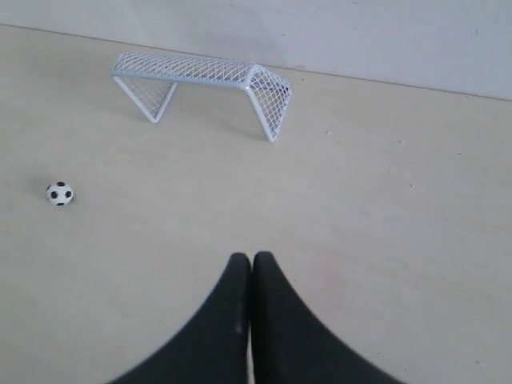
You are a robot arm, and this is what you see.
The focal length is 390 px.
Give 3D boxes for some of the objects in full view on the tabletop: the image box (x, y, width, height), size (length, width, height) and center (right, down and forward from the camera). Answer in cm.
black and white ball: [46, 182, 28, 24], [3.3, 2.0, 3.7], [-28.1, 0.4, 57.8] cm
white toy soccer goal: [111, 53, 180, 89], [27.4, 8.8, 13.1], [-10.2, -14.9, 53.7] cm

